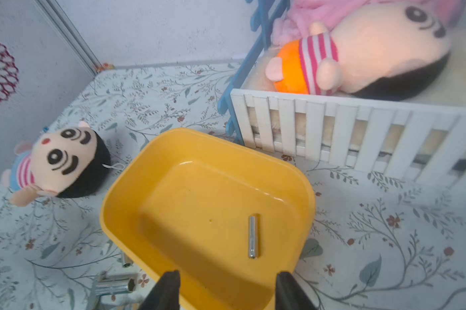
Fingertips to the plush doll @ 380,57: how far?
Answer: 24.6 cm
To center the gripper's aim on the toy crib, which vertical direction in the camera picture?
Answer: up
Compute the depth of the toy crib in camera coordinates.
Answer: 19.7 cm
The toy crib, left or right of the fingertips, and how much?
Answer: 20.8 cm right
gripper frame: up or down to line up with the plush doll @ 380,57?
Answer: up
